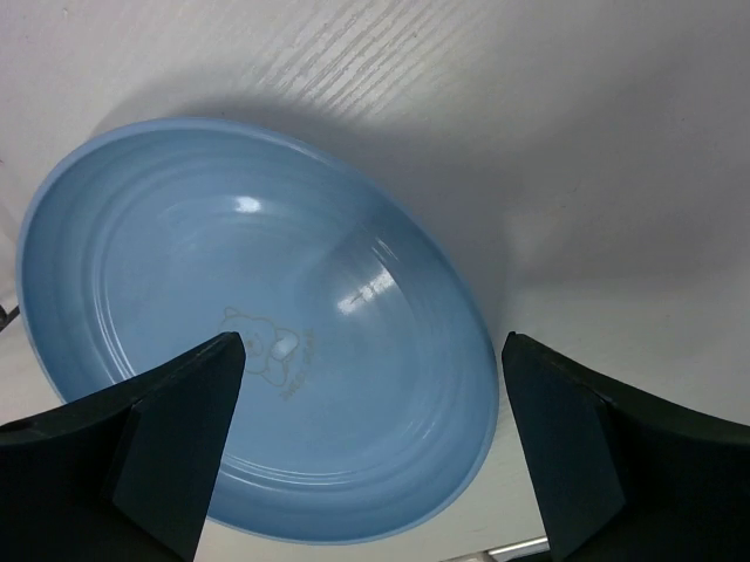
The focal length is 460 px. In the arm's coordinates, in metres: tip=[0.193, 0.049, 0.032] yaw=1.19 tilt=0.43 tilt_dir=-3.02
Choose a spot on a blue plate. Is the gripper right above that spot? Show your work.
Blue plate: at (176, 233)
Spot straight below the gripper: (388, 299)
Offset right in the picture ~ -0.086 m
Offset up in the picture ~ 0.021 m
Picture right, in the arm's axes = (cos(yaw), sin(yaw)) = (cos(1.19), sin(1.19)) = (0.372, 0.928)
Picture up, in the arm's axes = (-sin(yaw), cos(yaw)) = (-0.928, 0.372)
Move = offset right * picture right + offset up * picture up = -0.086 * (0.372, 0.928) + 0.021 * (-0.928, 0.372) = (-0.051, -0.072) m
New position = tip + move = (0.193, 0.049) + (-0.051, -0.072) = (0.142, -0.023) m
Length of the move = sqrt((-0.051)**2 + (-0.072)**2) = 0.088 m
Lined up (within 0.02 m)? 0.088 >= 0.02, so no
